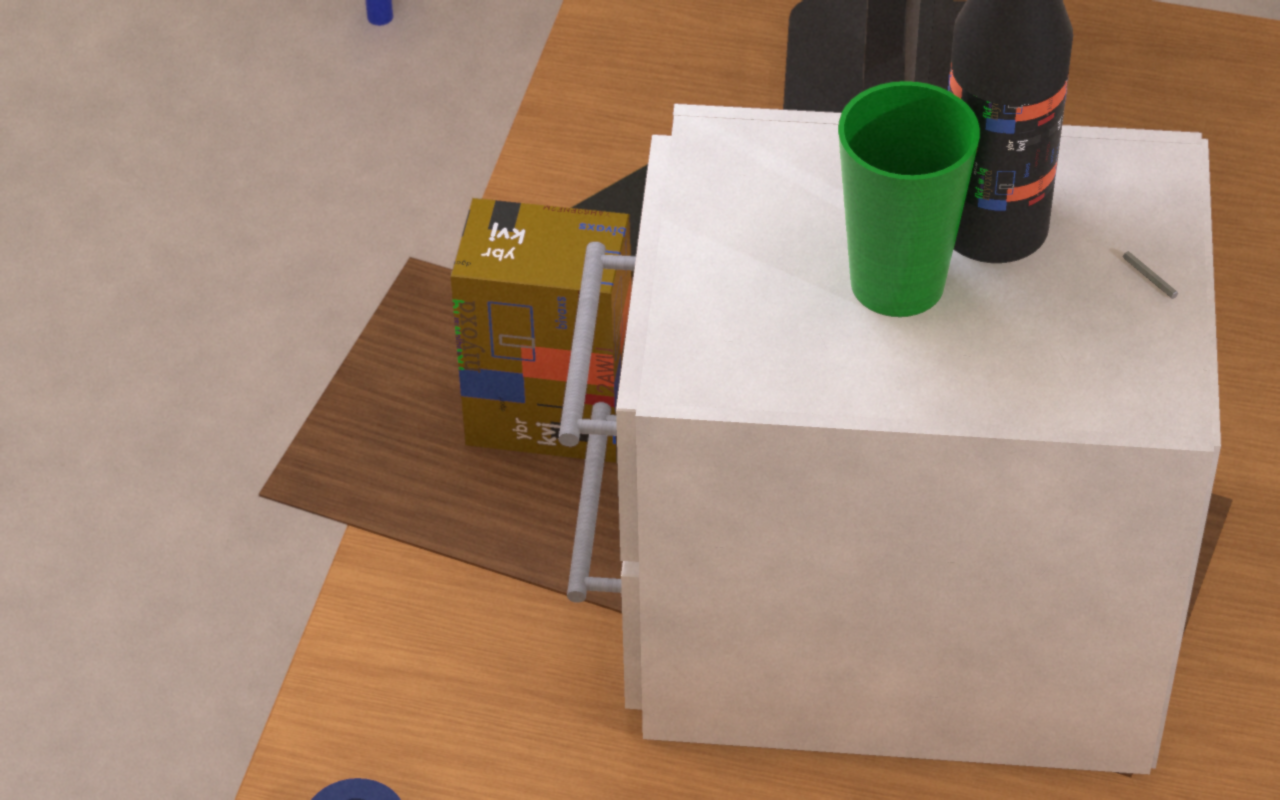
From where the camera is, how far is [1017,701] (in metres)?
1.696

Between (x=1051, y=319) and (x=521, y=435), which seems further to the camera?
(x=521, y=435)

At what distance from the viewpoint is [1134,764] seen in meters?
1.731

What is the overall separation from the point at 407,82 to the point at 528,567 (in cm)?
138.7

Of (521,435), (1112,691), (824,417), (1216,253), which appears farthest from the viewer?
(1216,253)

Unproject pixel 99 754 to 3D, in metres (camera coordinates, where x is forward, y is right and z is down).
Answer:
(2.597, -0.464, 0.305)

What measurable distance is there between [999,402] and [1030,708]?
0.768 ft

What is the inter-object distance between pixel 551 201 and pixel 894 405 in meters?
0.560

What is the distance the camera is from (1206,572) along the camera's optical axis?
183.6cm

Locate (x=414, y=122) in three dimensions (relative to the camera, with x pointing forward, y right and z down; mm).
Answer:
(3109, -232, -285)

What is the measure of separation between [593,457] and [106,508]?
108.6cm

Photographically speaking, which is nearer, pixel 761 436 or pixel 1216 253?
pixel 761 436

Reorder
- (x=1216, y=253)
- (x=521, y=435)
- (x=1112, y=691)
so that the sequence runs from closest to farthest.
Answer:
1. (x=1112, y=691)
2. (x=521, y=435)
3. (x=1216, y=253)

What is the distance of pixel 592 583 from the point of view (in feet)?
5.695

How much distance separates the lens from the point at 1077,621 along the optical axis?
5.366 feet

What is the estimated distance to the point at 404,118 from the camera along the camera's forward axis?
10.212ft

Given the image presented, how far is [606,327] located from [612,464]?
12.6cm

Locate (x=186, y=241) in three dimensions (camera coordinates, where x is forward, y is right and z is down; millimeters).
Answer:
(3000, -450, -157)

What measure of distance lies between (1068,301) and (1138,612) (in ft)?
0.573

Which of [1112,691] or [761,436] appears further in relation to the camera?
[1112,691]

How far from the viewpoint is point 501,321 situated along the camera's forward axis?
1.812 meters

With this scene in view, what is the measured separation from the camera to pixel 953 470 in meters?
1.550

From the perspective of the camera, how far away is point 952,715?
1.711 meters
